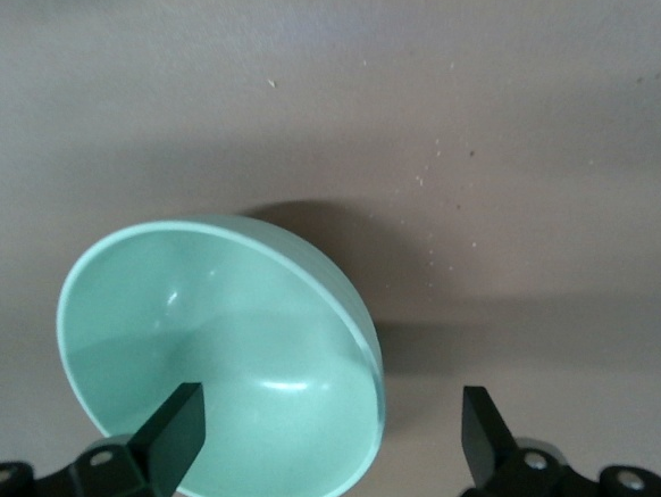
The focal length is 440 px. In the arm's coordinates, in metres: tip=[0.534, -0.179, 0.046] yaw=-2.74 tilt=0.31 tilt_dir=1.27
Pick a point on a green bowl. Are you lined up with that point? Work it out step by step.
Green bowl: pixel (223, 301)
Where the gripper would land: (356, 344)
Offset right in the picture ~ -0.069 m
Offset up in the picture ~ 0.009 m
Picture right, in the arm's axes = (cos(yaw), sin(yaw)) = (cos(-2.74), sin(-2.74)) = (-0.920, -0.391)
Picture up, in the arm's axes = (-sin(yaw), cos(yaw)) = (0.391, -0.920)
Move = offset right * picture right + offset up * picture up = -0.069 * (-0.920, -0.391) + 0.009 * (0.391, -0.920) = (0.067, 0.019) m
Target = tip + move = (0.534, -0.179) + (0.067, 0.019) = (0.601, -0.160) m
Length of the move = sqrt(0.067**2 + 0.019**2) = 0.070 m
Lined up (within 0.02 m)? 0.070 >= 0.02, so no
